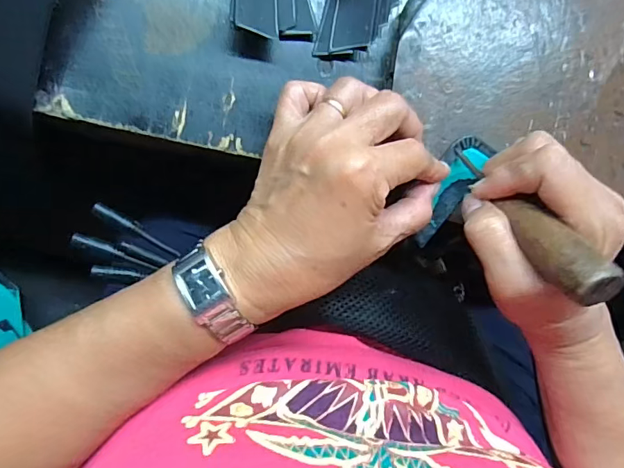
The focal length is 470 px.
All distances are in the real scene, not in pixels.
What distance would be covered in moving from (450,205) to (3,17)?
0.895 ft

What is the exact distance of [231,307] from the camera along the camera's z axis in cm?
23.5

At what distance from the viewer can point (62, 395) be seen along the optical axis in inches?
9.49

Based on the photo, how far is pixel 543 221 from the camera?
0.23 meters

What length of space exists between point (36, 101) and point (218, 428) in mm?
203

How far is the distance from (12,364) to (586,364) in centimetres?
30.8

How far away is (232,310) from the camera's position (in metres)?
0.24

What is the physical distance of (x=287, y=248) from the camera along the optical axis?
0.754 ft

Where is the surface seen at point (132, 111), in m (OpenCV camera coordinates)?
(-0.107, -0.073, 0.267)

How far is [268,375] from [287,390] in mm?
41

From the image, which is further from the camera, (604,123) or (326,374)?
(604,123)

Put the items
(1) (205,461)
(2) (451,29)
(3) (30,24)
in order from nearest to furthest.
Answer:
1. (1) (205,461)
2. (3) (30,24)
3. (2) (451,29)

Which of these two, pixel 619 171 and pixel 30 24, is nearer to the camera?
pixel 30 24

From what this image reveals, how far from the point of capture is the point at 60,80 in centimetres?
25.9

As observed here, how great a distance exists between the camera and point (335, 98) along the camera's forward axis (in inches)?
9.56

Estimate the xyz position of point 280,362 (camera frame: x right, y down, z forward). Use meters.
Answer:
(-0.019, 0.071, 0.271)

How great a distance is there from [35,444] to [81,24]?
0.23 m

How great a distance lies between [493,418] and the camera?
0.27 m

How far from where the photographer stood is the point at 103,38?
26.2 centimetres

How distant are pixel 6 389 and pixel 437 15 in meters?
0.32

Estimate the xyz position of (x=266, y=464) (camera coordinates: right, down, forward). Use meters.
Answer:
(-0.017, 0.084, 0.179)

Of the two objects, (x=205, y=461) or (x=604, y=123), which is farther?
(x=604, y=123)

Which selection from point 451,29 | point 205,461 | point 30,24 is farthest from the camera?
point 451,29
